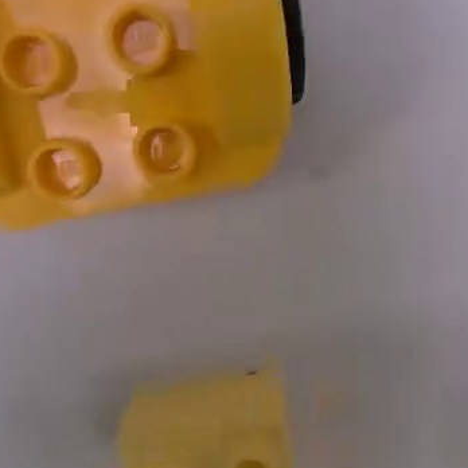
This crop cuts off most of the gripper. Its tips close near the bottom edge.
Measured left/right from the fingertips, the yellow block at column 203, row 445 sits 0.5 cm left.
